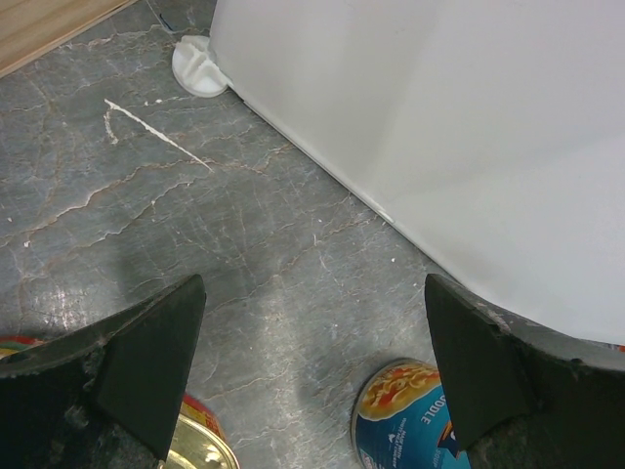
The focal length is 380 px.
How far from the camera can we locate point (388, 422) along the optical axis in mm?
218

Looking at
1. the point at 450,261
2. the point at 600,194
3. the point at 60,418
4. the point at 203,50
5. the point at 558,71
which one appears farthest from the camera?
the point at 450,261

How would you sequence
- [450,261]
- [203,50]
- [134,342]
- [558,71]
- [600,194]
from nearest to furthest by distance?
[134,342]
[558,71]
[600,194]
[203,50]
[450,261]

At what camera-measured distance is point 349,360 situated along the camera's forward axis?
0.26 metres

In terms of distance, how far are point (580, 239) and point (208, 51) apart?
217mm

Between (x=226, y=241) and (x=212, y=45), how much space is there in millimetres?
110

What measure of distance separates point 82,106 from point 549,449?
0.802 feet

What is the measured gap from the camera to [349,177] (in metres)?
0.25

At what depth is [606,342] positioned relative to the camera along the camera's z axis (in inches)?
9.72

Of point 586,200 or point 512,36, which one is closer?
point 512,36

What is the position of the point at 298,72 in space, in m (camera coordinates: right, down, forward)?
(-0.010, -0.079, 0.185)

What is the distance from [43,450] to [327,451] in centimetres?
20.9

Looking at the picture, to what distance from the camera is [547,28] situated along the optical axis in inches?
4.31

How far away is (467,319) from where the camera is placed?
100mm

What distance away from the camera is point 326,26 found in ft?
0.50

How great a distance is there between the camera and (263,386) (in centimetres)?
23.1

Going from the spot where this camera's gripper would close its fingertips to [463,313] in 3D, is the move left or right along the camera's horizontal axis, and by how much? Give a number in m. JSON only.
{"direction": "right", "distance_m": 0.042}

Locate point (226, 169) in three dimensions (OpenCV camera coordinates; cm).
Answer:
(-5.7, -3.9, 23.4)

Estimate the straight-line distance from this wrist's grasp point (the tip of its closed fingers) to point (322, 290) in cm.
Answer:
10.5

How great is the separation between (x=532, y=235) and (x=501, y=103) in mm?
86

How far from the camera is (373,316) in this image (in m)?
0.27

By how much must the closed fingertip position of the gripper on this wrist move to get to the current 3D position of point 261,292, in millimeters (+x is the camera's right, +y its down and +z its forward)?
(-33, 17, 87)

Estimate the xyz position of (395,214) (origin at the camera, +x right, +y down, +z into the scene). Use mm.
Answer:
(52, -13, 256)

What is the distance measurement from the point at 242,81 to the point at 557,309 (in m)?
0.24

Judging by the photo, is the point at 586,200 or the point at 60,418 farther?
the point at 586,200

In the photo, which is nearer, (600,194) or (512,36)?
(512,36)

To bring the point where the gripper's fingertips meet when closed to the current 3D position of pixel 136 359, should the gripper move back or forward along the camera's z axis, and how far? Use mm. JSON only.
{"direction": "back", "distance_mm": 51}
